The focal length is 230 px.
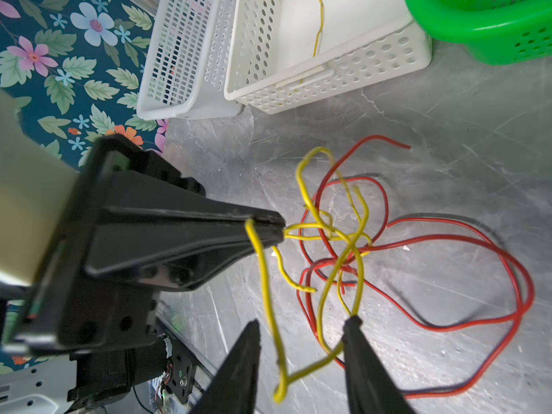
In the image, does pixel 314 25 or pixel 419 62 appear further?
pixel 314 25

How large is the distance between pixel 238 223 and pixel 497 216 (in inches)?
8.14

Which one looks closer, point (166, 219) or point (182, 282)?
point (166, 219)

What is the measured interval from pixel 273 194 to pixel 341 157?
119mm

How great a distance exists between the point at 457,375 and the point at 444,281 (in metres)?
0.069

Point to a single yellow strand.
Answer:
[318, 36]

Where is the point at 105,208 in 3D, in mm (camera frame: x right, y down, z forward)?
(-82, 1, 119)

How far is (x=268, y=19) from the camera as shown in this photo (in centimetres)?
36.9

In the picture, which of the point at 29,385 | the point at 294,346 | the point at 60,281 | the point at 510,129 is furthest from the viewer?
the point at 29,385

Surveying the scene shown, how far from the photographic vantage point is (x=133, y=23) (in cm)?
67.0

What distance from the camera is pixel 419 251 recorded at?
0.690 ft

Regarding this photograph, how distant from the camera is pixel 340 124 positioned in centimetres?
28.9

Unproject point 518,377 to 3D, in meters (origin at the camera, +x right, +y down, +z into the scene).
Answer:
(0.177, 0.117, 0.157)

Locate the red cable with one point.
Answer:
[526, 286]

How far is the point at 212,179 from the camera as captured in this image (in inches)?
19.02

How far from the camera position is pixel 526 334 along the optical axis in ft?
0.512

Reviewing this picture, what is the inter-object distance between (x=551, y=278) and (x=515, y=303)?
2.8cm

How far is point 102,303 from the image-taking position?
0.359 feet

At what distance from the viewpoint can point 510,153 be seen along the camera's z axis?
17.3 centimetres
